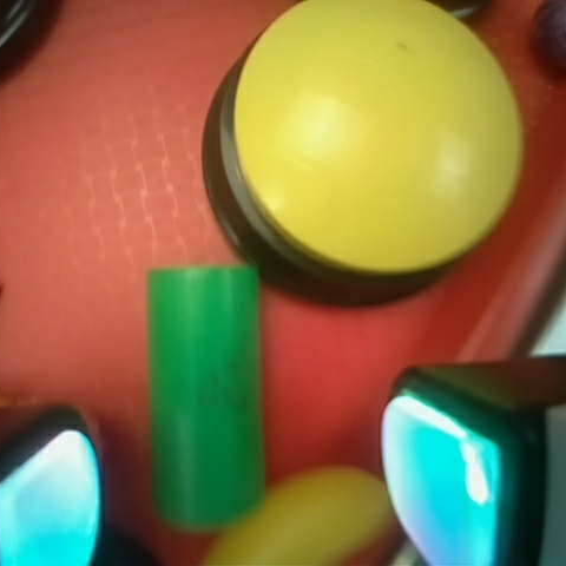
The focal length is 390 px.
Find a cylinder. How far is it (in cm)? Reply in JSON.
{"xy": [203, 309], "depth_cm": 9.2}
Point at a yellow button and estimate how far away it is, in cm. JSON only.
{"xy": [379, 132], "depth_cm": 8.3}
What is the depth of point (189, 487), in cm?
8.8
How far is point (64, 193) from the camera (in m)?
0.12
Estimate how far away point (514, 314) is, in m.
0.11
